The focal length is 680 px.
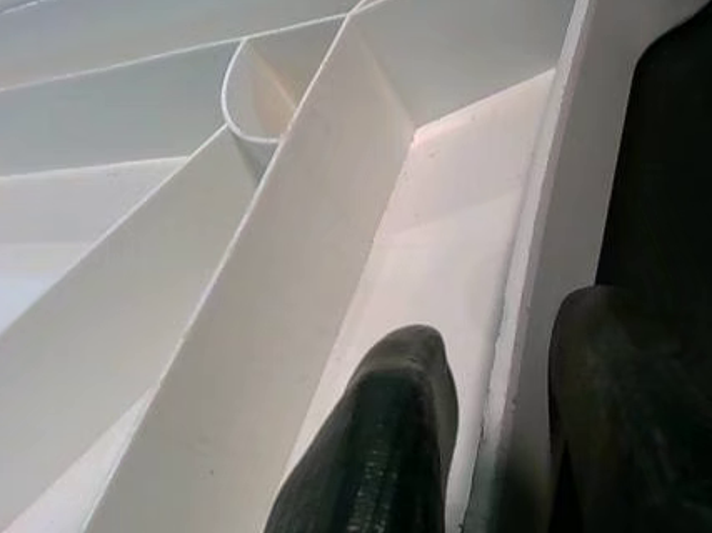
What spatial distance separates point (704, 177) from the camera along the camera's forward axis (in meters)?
0.132

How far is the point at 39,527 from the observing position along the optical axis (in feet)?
0.555

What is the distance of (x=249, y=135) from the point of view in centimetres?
18.8

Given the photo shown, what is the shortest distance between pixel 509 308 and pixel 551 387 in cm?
1.2

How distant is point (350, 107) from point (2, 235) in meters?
0.191

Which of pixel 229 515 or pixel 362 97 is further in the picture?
pixel 362 97

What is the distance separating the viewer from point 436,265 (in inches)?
6.16

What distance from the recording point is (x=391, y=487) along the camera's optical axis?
2.56 inches

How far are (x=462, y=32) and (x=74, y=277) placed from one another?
115 mm

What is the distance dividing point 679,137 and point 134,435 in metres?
0.124

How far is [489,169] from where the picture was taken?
16.9 centimetres

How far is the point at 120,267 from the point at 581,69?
121 mm

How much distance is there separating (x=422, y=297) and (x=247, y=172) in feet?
0.233

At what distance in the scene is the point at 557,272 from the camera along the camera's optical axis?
106mm

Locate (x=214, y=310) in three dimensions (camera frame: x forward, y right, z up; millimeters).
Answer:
(131, -26, -8)

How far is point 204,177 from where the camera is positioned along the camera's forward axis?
0.192 metres

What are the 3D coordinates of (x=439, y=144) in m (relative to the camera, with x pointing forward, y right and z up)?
(0.188, 0.024, 0.034)

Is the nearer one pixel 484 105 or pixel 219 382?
pixel 219 382

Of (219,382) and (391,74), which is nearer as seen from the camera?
(219,382)

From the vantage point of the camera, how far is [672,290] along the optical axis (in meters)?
0.120

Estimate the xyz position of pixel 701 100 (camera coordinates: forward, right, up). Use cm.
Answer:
(14.6, 7.9, 3.8)
